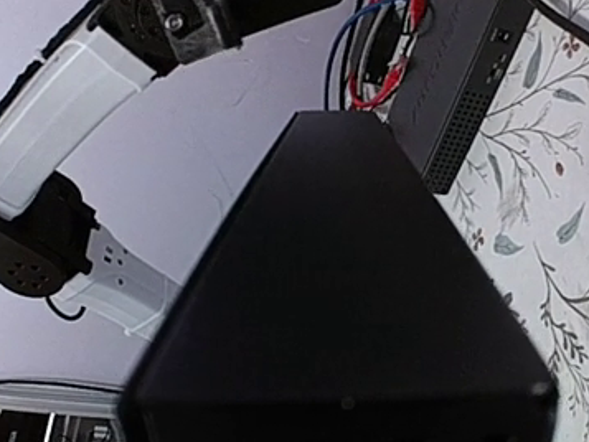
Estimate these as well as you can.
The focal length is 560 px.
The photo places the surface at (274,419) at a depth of four centimetres.
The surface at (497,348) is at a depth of four centimetres.
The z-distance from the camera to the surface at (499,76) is thirty-four centimetres.
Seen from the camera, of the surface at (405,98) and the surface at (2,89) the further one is the surface at (2,89).
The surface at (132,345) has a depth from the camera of eighty-five centimetres.
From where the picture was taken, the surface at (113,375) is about eighty-seven centimetres away.
